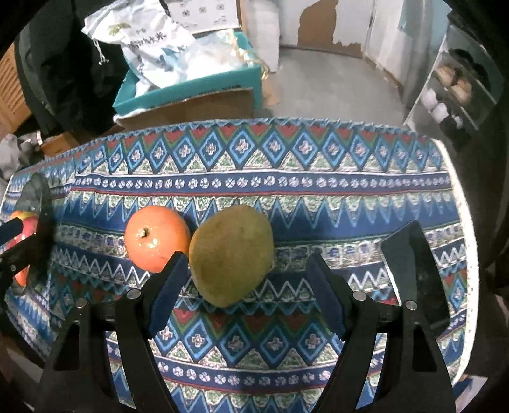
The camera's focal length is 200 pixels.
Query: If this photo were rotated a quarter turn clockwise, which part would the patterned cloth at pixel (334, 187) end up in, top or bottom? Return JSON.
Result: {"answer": "bottom"}
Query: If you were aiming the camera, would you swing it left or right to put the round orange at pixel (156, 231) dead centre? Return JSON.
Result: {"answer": "left"}
